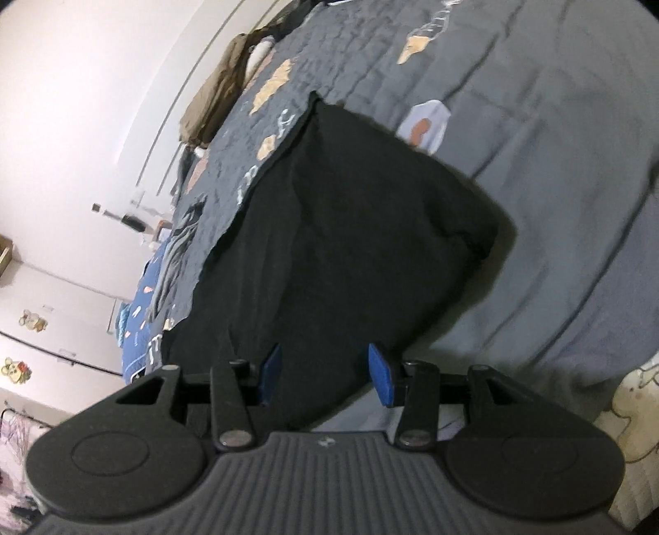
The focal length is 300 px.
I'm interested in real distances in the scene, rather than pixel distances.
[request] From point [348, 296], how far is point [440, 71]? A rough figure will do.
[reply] 219 millimetres
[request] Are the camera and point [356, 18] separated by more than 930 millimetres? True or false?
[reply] false
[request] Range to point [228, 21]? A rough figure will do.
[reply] 1167 millimetres
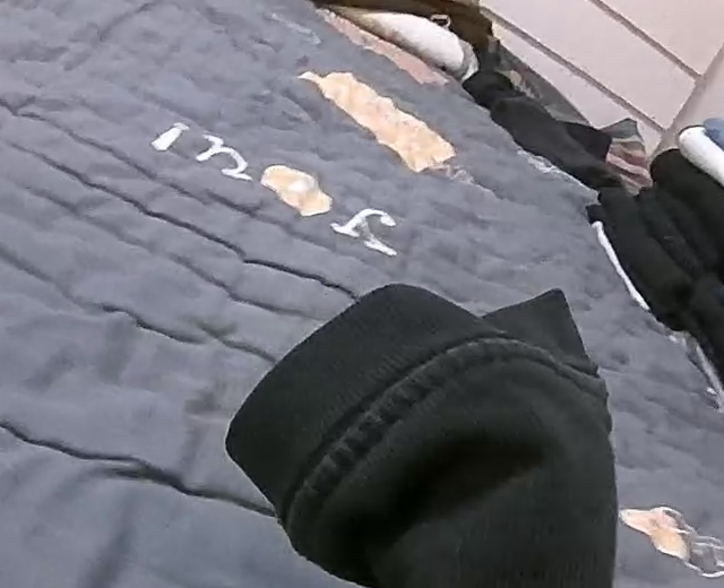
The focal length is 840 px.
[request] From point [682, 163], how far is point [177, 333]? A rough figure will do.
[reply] 880 millimetres
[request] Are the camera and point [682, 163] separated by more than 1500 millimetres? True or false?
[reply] false
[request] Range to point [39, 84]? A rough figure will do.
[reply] 541 millimetres
